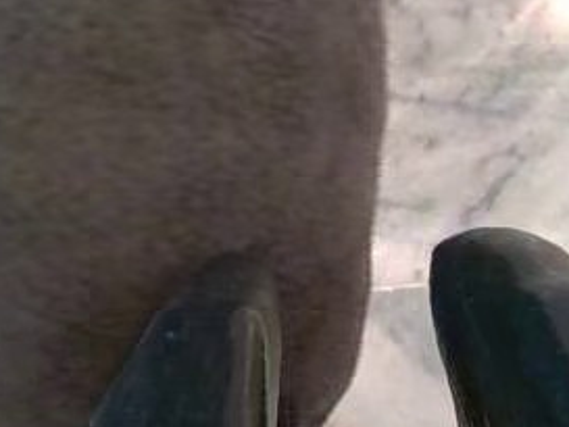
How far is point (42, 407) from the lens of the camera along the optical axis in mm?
97

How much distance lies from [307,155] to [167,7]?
2.6 centimetres

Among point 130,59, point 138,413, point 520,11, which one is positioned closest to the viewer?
point 138,413

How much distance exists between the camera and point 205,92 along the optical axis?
0.107 m

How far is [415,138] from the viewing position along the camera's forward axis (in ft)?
2.232

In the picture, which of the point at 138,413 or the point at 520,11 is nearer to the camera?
the point at 138,413

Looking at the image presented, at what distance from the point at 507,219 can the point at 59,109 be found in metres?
0.621

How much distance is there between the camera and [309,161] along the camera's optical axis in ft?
0.366

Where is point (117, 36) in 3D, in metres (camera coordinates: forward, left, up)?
(0.104, 0.021, 0.022)

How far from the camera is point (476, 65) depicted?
27.32 inches

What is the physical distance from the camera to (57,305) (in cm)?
9.9

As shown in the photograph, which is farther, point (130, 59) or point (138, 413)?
point (130, 59)

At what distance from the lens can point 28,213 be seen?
0.099 m

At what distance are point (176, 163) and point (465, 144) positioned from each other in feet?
1.984

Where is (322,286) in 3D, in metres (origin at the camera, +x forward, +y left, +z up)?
(0.110, -0.005, -0.010)

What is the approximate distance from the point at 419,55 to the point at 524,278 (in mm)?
627

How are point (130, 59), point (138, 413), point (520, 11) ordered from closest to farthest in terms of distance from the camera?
point (138, 413), point (130, 59), point (520, 11)

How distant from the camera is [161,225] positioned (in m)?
0.103

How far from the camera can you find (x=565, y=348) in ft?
0.226

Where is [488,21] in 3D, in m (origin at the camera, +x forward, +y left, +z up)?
(0.700, -0.163, 0.154)

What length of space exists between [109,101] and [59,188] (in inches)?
0.50
